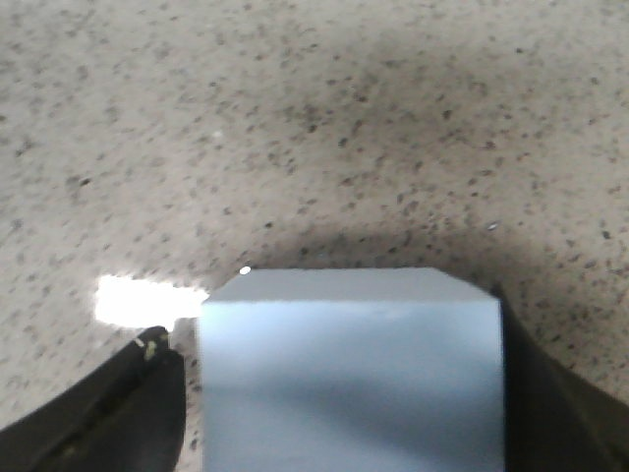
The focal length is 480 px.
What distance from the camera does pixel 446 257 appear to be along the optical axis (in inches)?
5.97

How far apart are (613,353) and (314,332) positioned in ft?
0.367

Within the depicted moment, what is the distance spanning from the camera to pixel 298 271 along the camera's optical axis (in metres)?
0.141

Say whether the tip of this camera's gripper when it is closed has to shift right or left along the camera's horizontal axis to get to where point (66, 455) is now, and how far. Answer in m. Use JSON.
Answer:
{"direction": "left", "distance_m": 0.037}

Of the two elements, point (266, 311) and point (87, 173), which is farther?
point (87, 173)

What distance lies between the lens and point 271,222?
15.2 centimetres

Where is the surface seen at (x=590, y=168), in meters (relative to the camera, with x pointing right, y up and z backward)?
(0.086, 0.017, -0.151)

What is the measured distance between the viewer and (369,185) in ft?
0.497

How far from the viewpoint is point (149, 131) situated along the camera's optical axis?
0.501ft

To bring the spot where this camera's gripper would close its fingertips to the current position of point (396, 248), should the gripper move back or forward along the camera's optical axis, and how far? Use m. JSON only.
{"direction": "forward", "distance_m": 0.035}

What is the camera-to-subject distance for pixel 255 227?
152mm

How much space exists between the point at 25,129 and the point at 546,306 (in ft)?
0.564

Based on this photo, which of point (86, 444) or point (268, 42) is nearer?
point (86, 444)

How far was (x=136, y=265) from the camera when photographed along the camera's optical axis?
15.3 cm

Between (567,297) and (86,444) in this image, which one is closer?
(86,444)

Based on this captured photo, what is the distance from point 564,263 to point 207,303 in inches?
4.49

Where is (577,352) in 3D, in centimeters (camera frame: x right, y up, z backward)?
(8.2, -4.0, -15.1)

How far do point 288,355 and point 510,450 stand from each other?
0.047 m

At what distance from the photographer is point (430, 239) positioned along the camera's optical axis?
152 mm

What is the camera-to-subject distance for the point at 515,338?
0.325 ft

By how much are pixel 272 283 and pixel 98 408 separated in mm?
49

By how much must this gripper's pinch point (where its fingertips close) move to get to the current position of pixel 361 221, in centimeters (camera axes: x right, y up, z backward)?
(1.3, 3.3, -3.5)

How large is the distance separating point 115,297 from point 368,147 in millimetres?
92

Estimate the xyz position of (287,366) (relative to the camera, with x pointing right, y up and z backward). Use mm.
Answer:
(-5, -27, -92)

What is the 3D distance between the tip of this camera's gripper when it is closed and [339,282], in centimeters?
1.8
